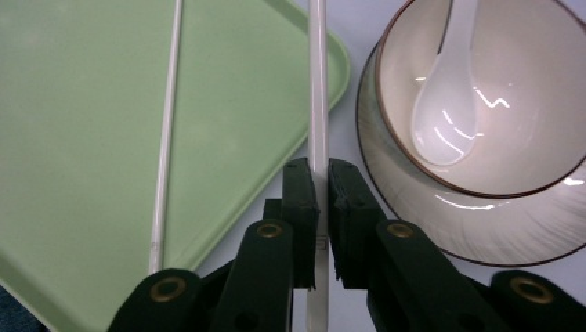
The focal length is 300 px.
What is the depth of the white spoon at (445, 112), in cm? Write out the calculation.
Real span ≈ 8.0 cm
Edge pixels: (445, 29), (445, 163)
Apparent span = 163 - 29 = 134 px
Depth = focal length · real span / apparent span = 300 · 8.0 / 134 = 17.9 cm
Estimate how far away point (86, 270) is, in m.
0.200
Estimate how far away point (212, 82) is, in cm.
21.7
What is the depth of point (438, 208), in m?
0.204
